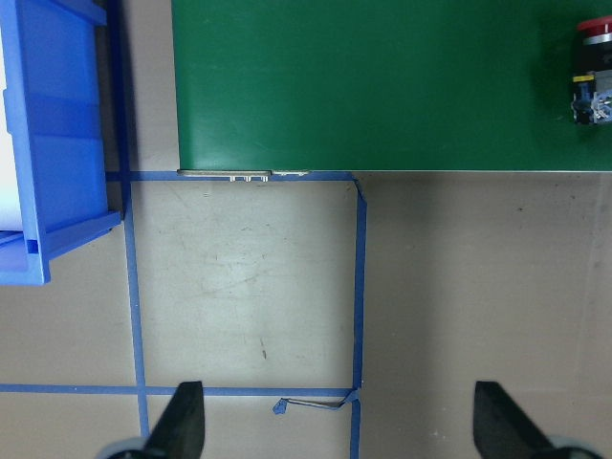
<question>Need the closer of the spot at (x=271, y=28) and the spot at (x=497, y=295) to the camera.</question>
<answer>the spot at (x=271, y=28)</answer>
